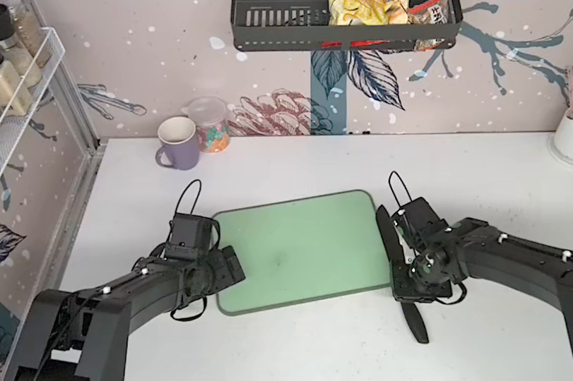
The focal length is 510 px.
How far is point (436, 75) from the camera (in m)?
1.176
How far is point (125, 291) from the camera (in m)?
0.568
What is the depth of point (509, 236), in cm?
64.4
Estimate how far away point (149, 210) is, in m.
1.100
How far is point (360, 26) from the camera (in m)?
0.868
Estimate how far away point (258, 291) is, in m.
0.960
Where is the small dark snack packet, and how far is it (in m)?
(438, 10), 0.870 m
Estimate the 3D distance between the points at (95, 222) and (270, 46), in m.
0.532
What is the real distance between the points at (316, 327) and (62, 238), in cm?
59.0
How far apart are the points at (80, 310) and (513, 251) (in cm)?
48.7
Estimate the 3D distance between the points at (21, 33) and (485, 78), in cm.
94.6
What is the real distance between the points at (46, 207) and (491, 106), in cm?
105.1
